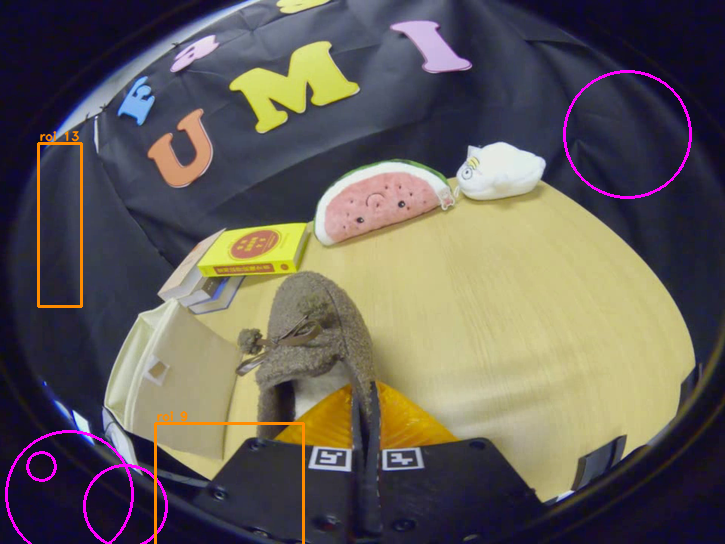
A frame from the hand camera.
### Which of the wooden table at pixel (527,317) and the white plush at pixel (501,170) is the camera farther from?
My answer is the white plush.

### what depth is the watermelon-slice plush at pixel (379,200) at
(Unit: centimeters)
Somewhere near 45.9 centimeters.

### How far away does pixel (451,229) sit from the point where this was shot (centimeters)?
Approximately 42.7 centimeters.

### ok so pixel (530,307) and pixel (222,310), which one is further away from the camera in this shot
Pixel (222,310) lies farther out.

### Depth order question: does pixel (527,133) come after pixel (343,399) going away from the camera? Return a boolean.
True

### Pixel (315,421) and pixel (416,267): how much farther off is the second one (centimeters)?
Around 28.3 centimeters, I think.

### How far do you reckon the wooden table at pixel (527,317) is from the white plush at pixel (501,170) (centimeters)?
Close to 32.0 centimeters.

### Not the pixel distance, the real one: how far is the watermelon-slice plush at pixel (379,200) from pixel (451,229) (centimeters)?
15.4 centimeters or so.

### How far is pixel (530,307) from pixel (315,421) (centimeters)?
25.7 centimeters or so.

